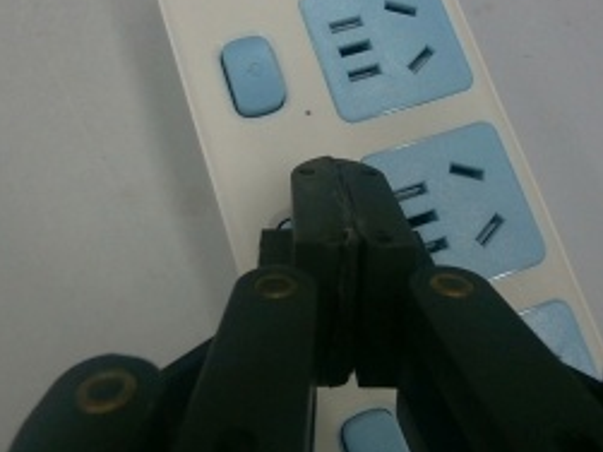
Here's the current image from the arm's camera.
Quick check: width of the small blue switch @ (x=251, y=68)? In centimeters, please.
1.2 centimeters
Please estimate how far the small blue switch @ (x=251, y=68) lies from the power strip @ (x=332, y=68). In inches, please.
0.7 inches
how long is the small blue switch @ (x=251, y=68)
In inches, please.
0.7 inches
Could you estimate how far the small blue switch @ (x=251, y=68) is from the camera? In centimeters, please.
11.7 centimeters
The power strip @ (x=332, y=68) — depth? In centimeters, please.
11.9 centimeters
